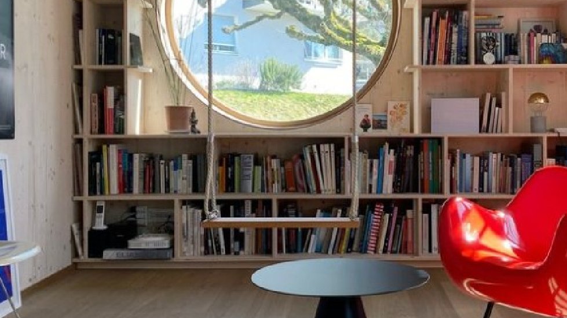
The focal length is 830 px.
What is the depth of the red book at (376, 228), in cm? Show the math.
Edge pixels: (379, 203), (370, 252)
Actual size ≈ 31.6 cm
Apparent size = √((379 - 370)² + (252 - 203)²) = 50 px
Depth = focal length · actual size / apparent size = 830 · 31.6 / 50 = 524.6 cm
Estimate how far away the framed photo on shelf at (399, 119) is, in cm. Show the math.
Edge pixels: (398, 101), (398, 134)
Actual size ≈ 22.4 cm
Apparent size = 134 - 101 = 33 px
Depth = focal length · actual size / apparent size = 830 · 22.4 / 33 = 563.4 cm
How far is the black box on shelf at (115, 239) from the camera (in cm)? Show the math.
Edge pixels: (87, 245), (136, 232)
Actual size ≈ 31.2 cm
Apparent size = √((136 - 87)² + (245 - 232)²) = 51 px
Depth = focal length · actual size / apparent size = 830 · 31.2 / 51 = 507.8 cm
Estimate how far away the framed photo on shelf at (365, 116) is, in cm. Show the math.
Edge pixels: (364, 103), (364, 132)
Actual size ≈ 19.5 cm
Apparent size = 132 - 103 = 29 px
Depth = focal length · actual size / apparent size = 830 · 19.5 / 29 = 558.1 cm
